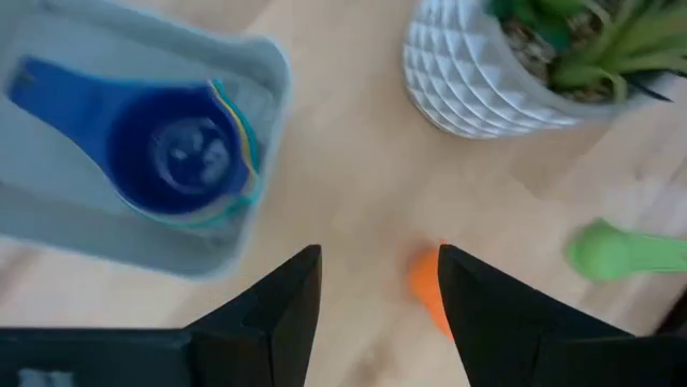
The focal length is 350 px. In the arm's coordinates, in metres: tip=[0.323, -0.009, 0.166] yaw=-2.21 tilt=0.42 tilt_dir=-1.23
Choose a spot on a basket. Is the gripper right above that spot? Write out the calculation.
Basket: at (64, 204)
Going straight down, the gripper lands at: (307, 221)
Gap right in the picture ≈ -0.168 m
Gap up in the picture ≈ 0.015 m
Picture right, in the arm's axes = (cos(yaw), sin(yaw)) = (cos(-2.21), sin(-2.21)) = (-0.597, -0.803)
Picture up, in the arm's axes = (-sin(yaw), cos(yaw)) = (0.803, -0.597)
Move = gap right × picture right + gap up × picture up = -0.168 × (-0.597, -0.803) + 0.015 × (0.803, -0.597) = (0.112, 0.126) m
Target = tip + move = (0.323, -0.009) + (0.112, 0.126) = (0.435, 0.117) m
Distance to move = √(0.112² + 0.126²) = 0.169 m
Lined up (within 0.02 m)? 0.169 ≥ 0.02, so no
